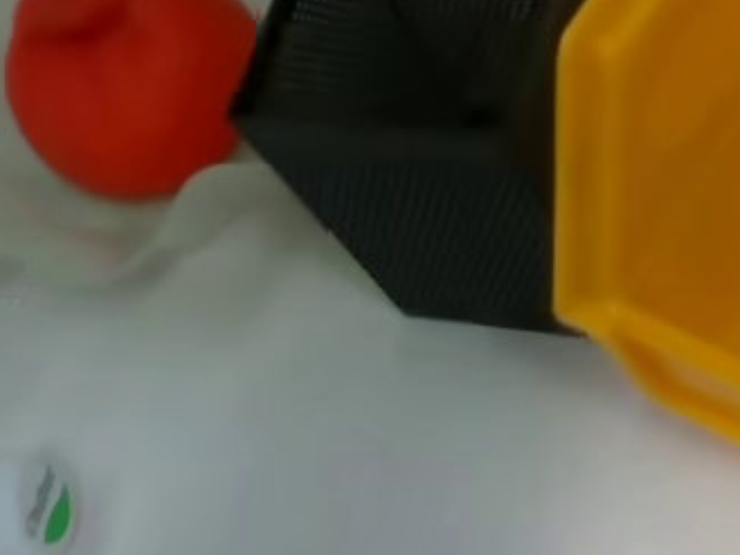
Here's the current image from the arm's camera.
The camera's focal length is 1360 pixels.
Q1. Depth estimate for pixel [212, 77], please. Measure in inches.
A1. 17.1 in

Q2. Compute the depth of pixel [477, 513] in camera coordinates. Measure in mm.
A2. 365 mm

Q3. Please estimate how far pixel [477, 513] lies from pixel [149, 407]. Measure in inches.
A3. 4.7 in

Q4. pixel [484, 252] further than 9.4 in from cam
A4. Yes

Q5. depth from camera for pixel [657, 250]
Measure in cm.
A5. 31.1 cm

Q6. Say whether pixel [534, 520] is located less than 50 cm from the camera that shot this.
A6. Yes

